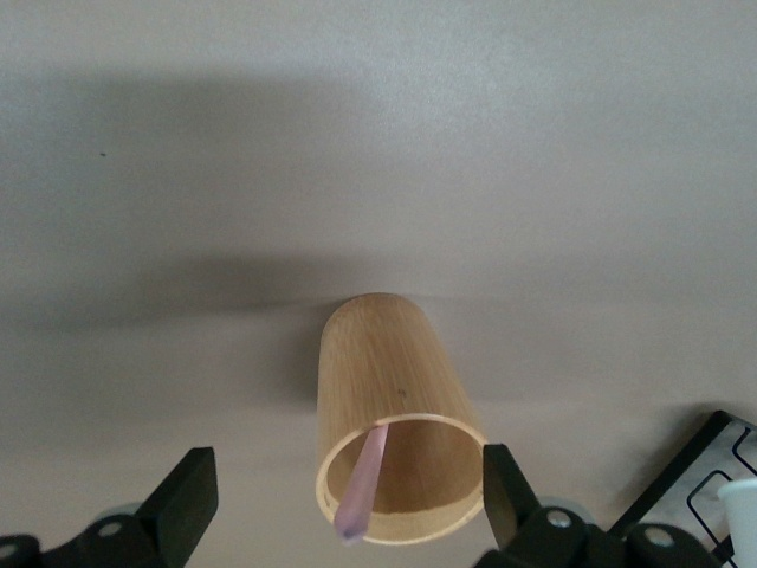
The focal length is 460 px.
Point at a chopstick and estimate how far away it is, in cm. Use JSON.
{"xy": [362, 485], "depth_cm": 18.0}
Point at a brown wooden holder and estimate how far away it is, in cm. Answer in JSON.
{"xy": [396, 408], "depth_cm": 19.6}
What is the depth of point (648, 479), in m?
0.401
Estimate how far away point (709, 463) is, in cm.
38.3
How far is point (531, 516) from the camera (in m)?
0.108
